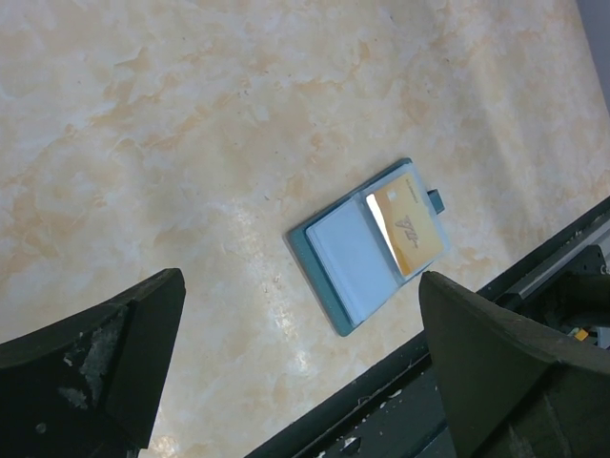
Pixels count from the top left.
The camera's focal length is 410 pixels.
Query: Please report the distance between the lens and the point at (438, 57). I need it in centimeters.
Result: 45.3
Query: Please report the distance between the lens and the point at (493, 123). I need it in centimeters.
Result: 48.9
Query: Please report the distance between the lens and the point at (302, 317). I need it in centimeters.
Result: 34.6
Query: Please report the distance between the lens and the point at (116, 394). I need it in centimeters.
Result: 9.7
Query: Please report the distance between the lens and the point at (193, 52). I need it in centimeters.
Result: 31.9
Query: Please report the distance between the lens and the point at (275, 72). I need it in centimeters.
Result: 35.2
Query: Distance of the point at (399, 428) from camera < 72 centimeters?
Result: Yes
